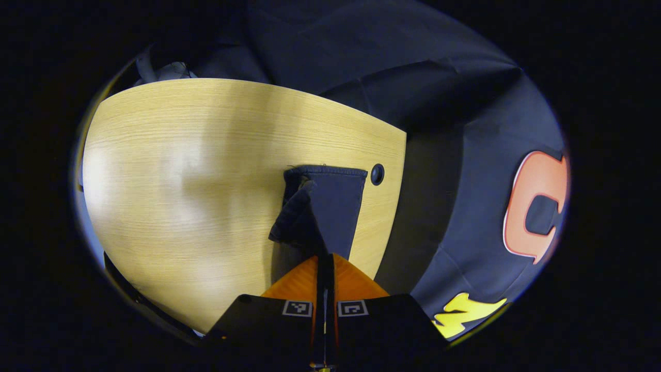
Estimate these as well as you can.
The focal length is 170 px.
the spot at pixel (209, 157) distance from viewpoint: 16 cm
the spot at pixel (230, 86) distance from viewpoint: 14 cm
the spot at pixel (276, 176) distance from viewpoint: 22 cm
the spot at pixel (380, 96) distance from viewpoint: 50 cm
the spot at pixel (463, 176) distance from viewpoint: 31 cm
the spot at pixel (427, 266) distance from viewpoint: 38 cm
